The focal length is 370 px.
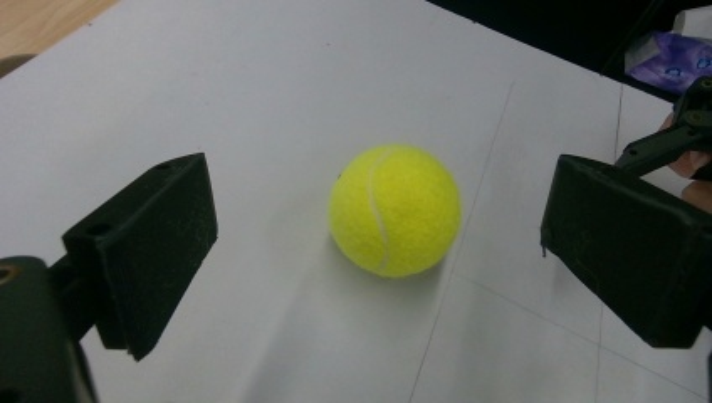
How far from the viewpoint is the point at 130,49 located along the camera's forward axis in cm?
25.7

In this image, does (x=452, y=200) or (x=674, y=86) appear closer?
(x=452, y=200)

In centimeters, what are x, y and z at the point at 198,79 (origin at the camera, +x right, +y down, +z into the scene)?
(-10.9, -8.5, 25.3)

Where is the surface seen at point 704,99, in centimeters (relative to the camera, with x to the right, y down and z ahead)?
(17.6, -5.1, 18.3)

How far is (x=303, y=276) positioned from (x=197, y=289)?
0.054 m

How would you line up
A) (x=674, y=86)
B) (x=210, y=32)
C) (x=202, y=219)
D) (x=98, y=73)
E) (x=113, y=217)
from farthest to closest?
(x=674, y=86) > (x=210, y=32) > (x=98, y=73) > (x=202, y=219) > (x=113, y=217)

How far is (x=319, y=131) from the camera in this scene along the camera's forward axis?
0.818 ft

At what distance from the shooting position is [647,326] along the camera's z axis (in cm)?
6.6

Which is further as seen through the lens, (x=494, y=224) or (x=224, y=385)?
(x=494, y=224)

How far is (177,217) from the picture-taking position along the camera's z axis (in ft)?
0.256

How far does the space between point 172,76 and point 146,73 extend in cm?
1.7

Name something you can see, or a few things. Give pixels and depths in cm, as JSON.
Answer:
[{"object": "ball", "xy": [395, 209], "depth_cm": 15.7}]

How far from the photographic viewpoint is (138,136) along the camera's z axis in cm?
22.3

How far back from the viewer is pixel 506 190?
0.251 meters

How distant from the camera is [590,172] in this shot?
0.077 metres

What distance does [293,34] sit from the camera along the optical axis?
293mm

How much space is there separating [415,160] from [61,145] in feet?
0.670

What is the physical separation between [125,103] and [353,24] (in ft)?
0.619
